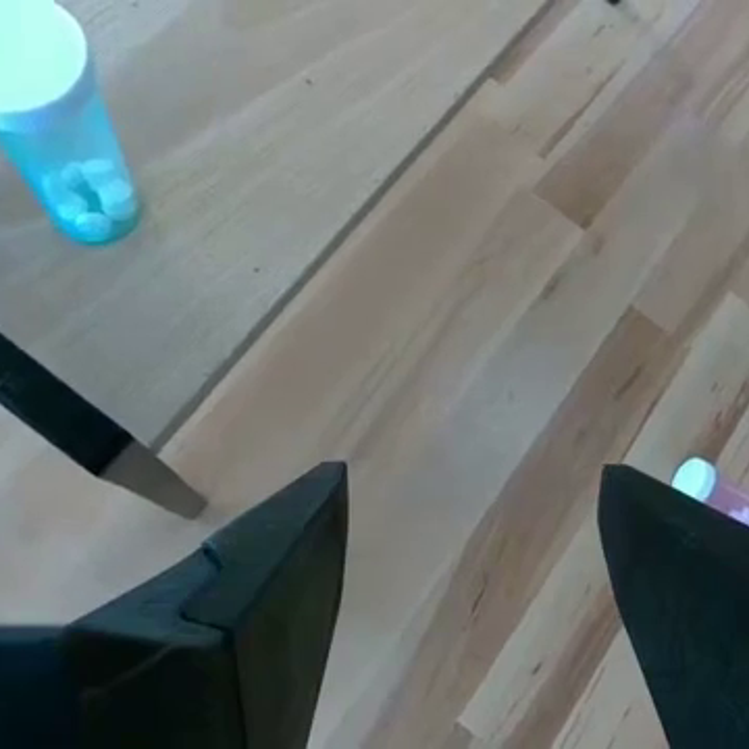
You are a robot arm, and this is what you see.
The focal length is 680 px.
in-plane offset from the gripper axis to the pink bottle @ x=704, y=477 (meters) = right: 0.130; down: 0.106
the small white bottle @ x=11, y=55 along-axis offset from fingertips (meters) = 0.039
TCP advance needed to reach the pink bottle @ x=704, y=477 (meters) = 0.206
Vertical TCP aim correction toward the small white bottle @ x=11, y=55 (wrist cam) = up
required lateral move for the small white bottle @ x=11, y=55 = left
